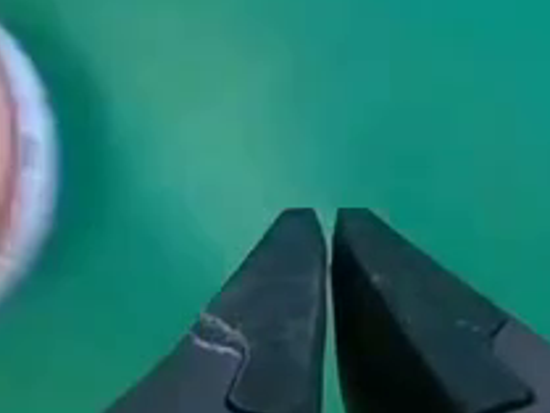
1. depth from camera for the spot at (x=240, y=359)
About 7.0 cm.
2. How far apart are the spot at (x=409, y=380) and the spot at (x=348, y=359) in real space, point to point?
About 2.2 cm.
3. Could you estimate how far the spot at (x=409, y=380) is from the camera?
About 7.5 cm.
